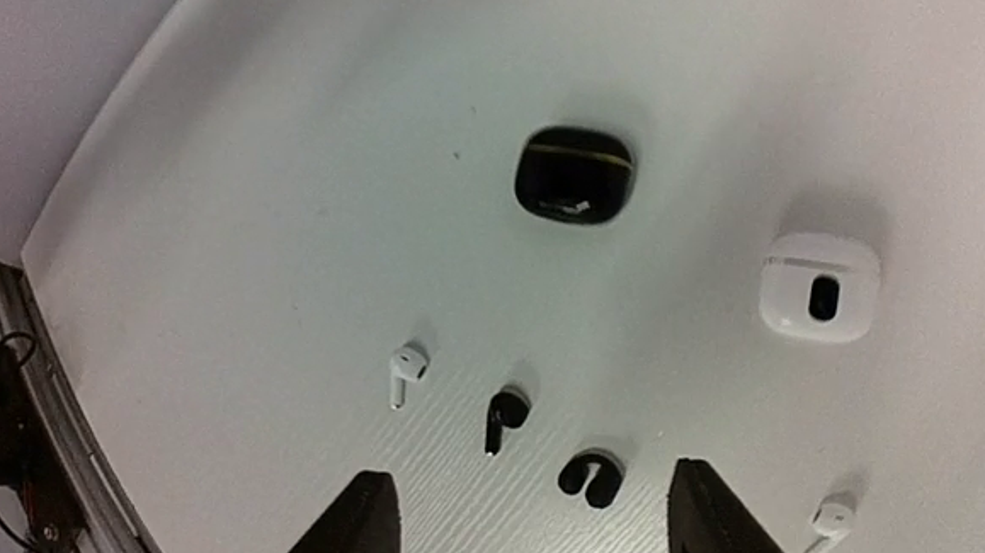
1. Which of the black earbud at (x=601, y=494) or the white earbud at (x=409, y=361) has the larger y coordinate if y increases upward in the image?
the white earbud
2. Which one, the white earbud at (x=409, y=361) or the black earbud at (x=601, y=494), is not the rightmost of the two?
the white earbud
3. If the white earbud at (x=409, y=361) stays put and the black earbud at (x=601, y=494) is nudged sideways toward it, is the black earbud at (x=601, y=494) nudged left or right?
left
